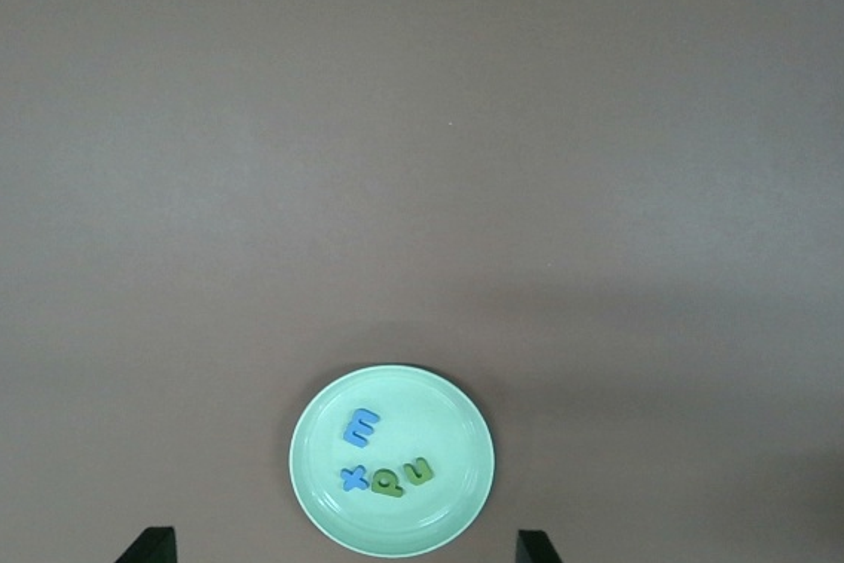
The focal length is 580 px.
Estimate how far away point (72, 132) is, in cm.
53.6
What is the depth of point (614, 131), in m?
0.52
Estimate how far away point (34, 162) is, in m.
0.54
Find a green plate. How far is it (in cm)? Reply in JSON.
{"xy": [393, 443], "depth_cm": 58.1}
